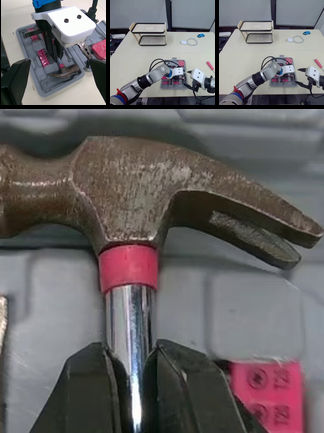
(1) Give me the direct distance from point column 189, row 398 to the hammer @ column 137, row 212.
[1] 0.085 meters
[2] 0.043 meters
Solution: 2
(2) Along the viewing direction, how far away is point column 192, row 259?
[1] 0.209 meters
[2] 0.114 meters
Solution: 2
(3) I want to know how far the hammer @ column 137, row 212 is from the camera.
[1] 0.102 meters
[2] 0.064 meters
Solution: 1
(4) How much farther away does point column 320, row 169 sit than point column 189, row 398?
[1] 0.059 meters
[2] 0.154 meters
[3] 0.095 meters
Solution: 1
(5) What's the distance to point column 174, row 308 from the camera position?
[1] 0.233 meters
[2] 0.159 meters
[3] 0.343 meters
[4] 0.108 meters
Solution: 4
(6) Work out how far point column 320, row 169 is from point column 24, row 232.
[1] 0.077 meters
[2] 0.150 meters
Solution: 1
